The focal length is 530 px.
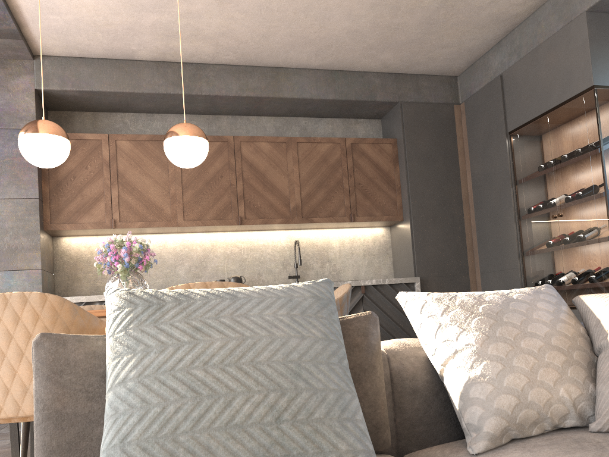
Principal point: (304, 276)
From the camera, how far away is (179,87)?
15.8 ft

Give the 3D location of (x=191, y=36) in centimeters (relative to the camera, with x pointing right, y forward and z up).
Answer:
(-94, 439, 201)

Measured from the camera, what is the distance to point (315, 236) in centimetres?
552

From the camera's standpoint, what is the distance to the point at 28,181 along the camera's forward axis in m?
4.42

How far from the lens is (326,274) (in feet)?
18.1

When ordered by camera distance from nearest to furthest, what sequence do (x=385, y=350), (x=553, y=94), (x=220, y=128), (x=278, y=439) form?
(x=278, y=439) < (x=385, y=350) < (x=553, y=94) < (x=220, y=128)

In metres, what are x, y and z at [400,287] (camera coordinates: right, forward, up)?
(0.93, 5.10, -0.11)

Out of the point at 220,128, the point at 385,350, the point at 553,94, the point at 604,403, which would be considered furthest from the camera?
the point at 220,128

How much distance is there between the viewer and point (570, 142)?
4090 mm

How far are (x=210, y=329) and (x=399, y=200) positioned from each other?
15.1ft

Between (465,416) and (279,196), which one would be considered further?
(279,196)

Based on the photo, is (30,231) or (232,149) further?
(232,149)

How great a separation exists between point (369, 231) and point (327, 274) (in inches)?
26.3

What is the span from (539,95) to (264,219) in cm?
262

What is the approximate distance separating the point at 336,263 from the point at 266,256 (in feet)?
2.45

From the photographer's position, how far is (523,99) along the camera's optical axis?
458 cm

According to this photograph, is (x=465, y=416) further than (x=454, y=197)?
No

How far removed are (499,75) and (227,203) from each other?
110 inches

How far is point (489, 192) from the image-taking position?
5081 mm

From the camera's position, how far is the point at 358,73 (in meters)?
5.26

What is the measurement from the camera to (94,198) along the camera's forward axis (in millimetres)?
4674

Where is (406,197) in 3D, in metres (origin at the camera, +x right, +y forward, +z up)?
(1.03, 5.31, 0.80)

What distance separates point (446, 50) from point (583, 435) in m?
4.60
